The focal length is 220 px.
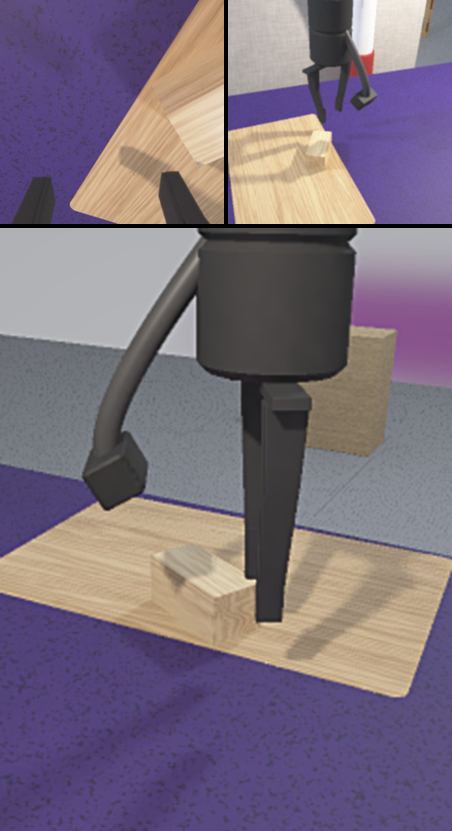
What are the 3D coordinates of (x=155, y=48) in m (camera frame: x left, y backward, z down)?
(-0.022, -0.112, -0.032)

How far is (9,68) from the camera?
114 mm

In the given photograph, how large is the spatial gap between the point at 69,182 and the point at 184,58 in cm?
11.4

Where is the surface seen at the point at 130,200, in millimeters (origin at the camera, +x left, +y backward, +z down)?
(-14, -169, 69)

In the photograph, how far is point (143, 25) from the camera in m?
0.106

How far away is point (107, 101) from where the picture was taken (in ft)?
0.413

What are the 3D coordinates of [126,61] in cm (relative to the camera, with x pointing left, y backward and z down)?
(-0.7, -11.4, -2.7)

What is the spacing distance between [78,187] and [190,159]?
3.26 inches

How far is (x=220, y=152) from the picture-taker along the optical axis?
10.3cm

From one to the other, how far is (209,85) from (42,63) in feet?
0.267

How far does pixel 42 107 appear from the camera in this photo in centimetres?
12.7

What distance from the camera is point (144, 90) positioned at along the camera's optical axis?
12.3 centimetres

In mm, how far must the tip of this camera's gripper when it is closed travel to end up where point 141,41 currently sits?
71

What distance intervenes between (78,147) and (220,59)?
0.312 ft

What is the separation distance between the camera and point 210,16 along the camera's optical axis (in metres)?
0.105

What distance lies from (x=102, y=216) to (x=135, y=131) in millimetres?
87

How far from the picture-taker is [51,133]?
0.445 feet

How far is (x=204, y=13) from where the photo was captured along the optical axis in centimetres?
10.4
